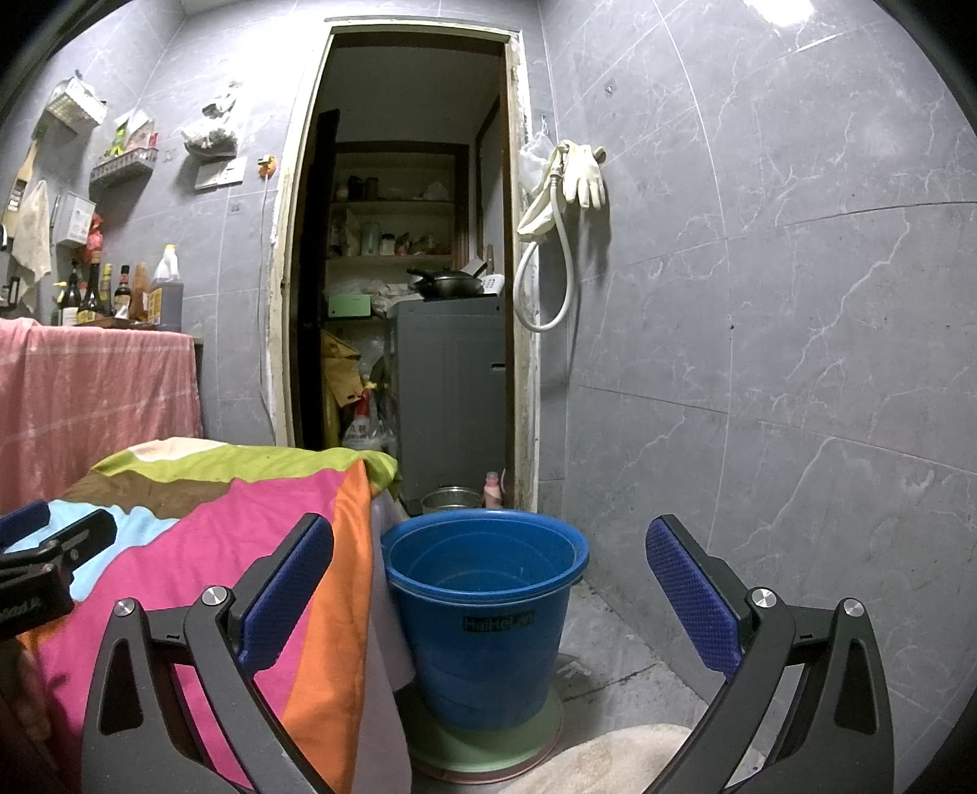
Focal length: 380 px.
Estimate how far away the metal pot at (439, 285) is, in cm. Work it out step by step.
Actual size ≈ 29.6 cm
Edge pixels: (414, 283), (481, 285)
Size in the image = √((481 − 414)² + (285 − 283)²) = 67 px
Distance from the camera = focal length × actual size ÷ size in the image = 380 × 29.6 ÷ 67 = 167.9 cm
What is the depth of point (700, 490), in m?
0.587
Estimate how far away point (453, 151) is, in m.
2.063
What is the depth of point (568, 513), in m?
1.109
